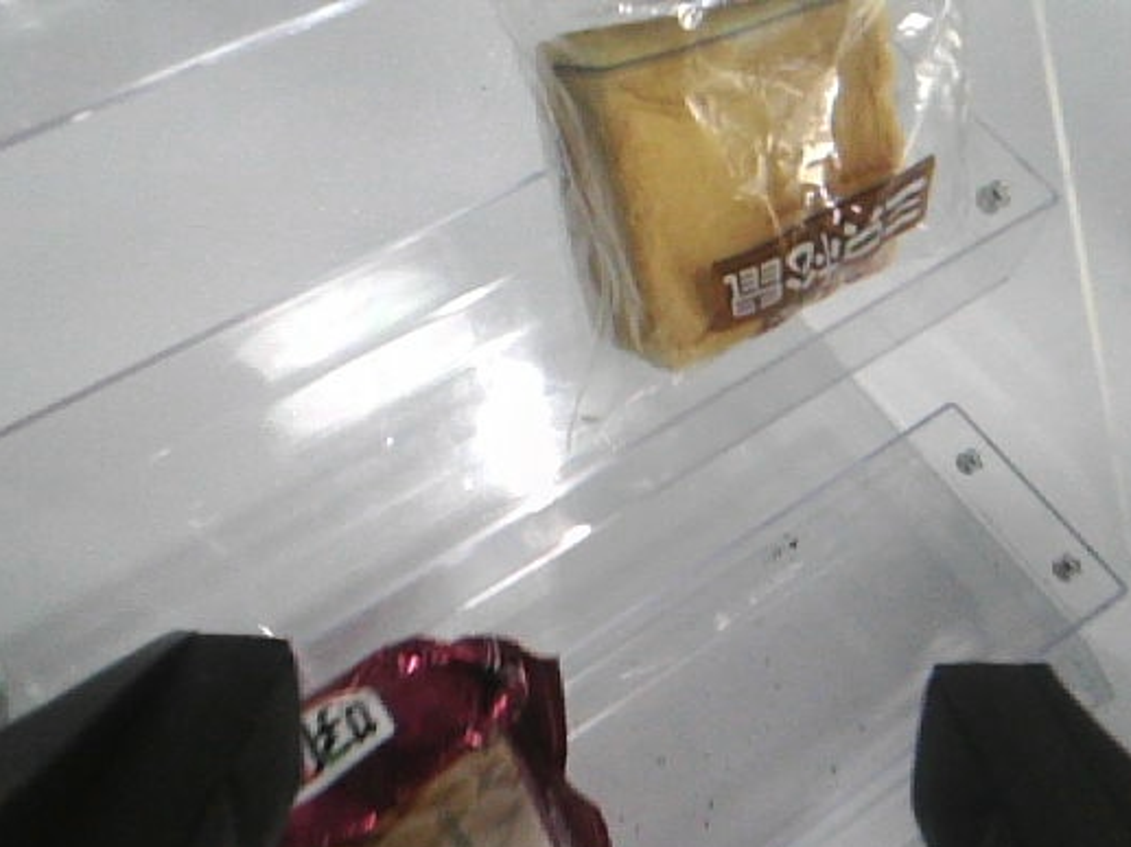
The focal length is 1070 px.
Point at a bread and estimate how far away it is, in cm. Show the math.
Location: (716, 132)
Edges: (567, 210), (903, 149)
Span in pixels = √((903 - 567)² + (210 - 149)²) = 341 px
Real span ≈ 7.6 cm
Depth = focal length · real span / span in pixels = 1070 · 7.6 / 341 = 23.8 cm
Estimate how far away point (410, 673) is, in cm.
21.2
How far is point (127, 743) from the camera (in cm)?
8.9
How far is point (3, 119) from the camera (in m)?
0.43
